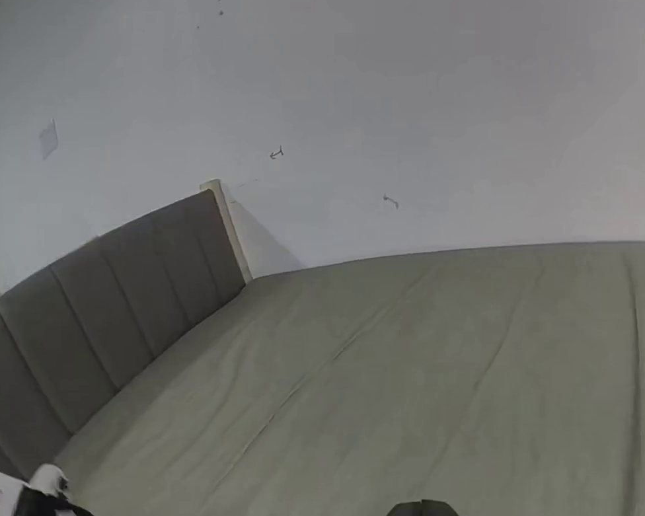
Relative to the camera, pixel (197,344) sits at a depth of 0.93 metres.
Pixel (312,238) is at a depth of 1.25 metres.
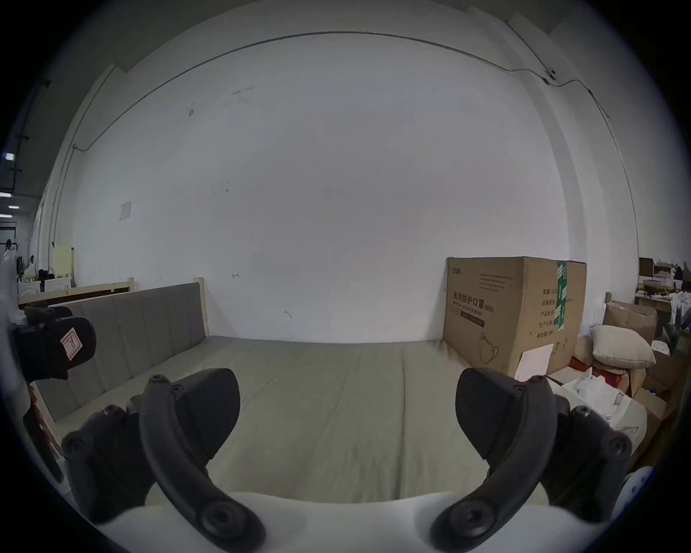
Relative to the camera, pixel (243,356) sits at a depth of 0.88 metres.
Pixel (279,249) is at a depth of 1.11 metres.
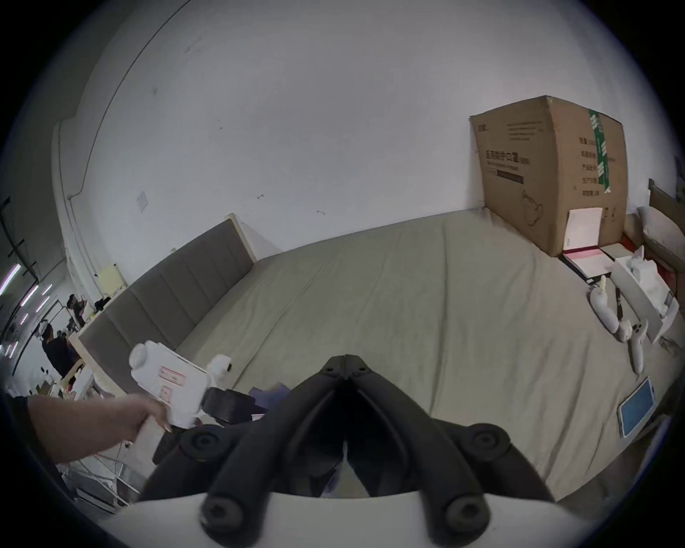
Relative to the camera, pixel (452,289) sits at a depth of 0.49 metres.
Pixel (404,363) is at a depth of 0.36 metres.
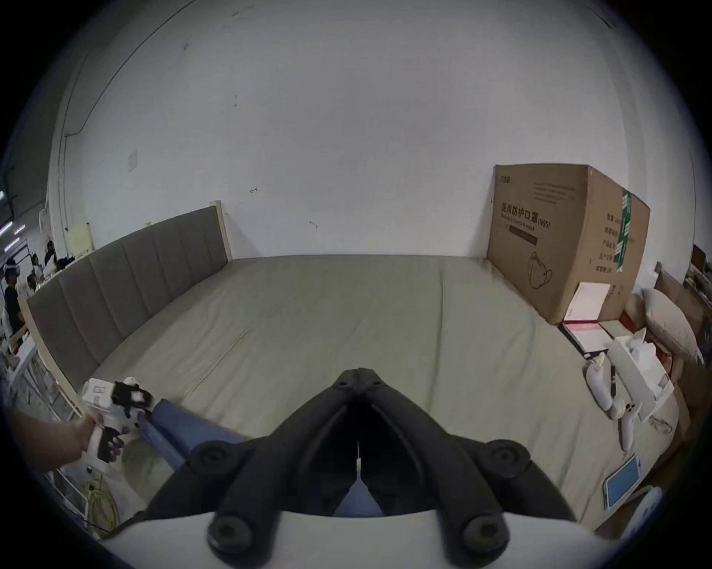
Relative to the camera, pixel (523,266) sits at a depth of 0.65 metres.
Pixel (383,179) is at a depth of 0.91 metres.
